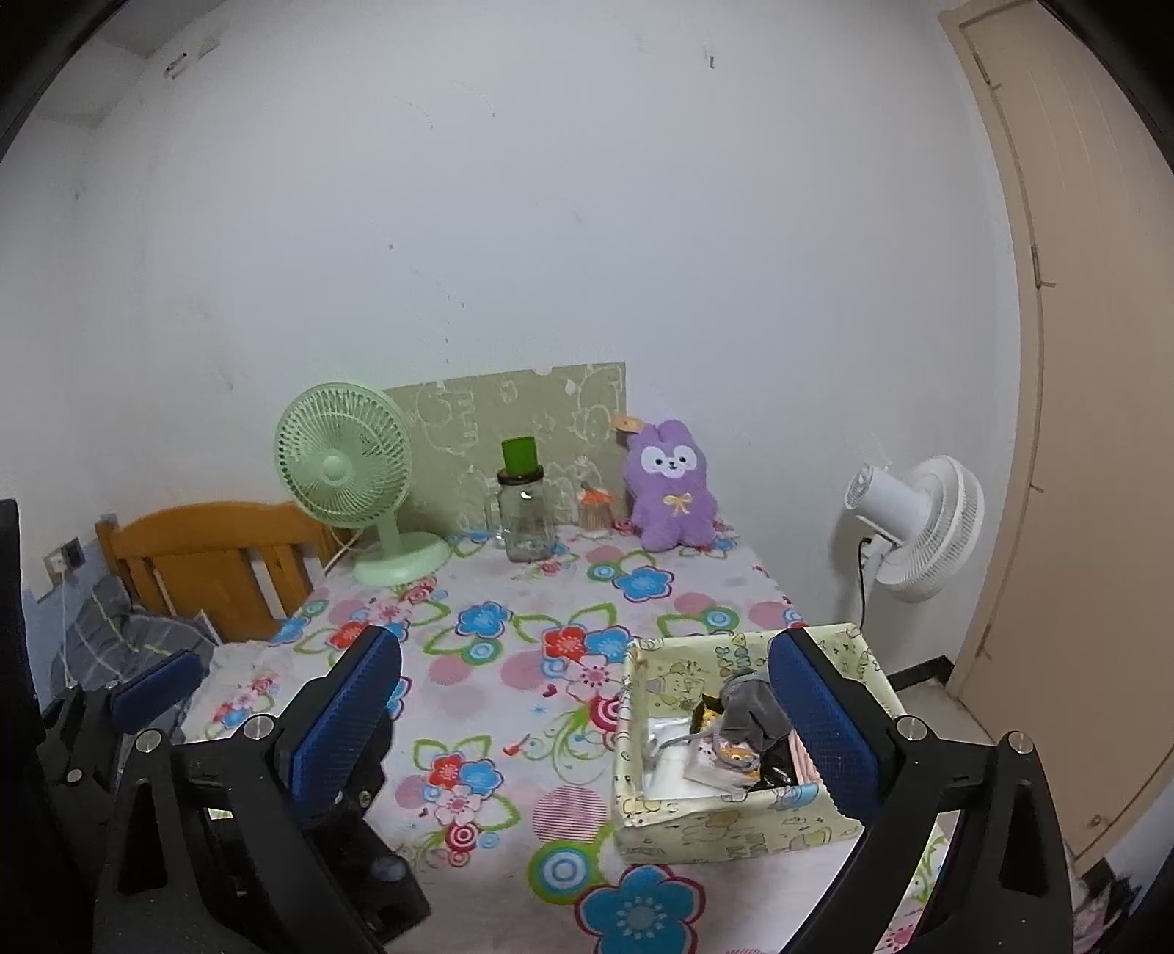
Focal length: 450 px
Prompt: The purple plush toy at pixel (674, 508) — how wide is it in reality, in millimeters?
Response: Best guess: 122 mm.

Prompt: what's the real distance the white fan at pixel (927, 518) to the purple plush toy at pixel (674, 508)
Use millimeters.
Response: Estimated: 487 mm.

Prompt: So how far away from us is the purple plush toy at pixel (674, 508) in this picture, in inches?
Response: Roughly 27.2 in.

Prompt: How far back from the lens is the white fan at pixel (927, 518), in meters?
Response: Depth: 0.650 m.

